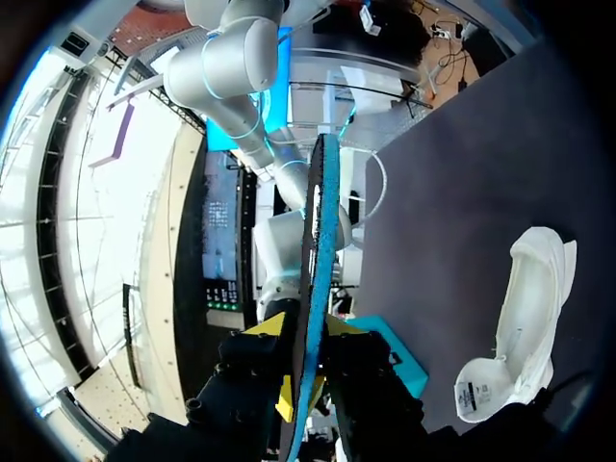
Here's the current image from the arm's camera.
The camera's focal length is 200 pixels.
How far from the camera would you say the point at column 467, row 164 is?
Answer: About 29 cm
Length of the straight line joining the point at column 174, row 148 and the point at column 204, row 243?
Answer: About 314 cm
Where along the depth axis is the point at column 174, row 148, counting from the camera?
Answer: About 449 cm
Estimate the distance between the camera and the point at column 356, row 69.
Answer: About 139 cm
Looking at this photo, would you say the point at column 135, row 232 is nearer to the camera than the point at column 204, row 243? Write 1 for yes and 0 for no.
Answer: 1
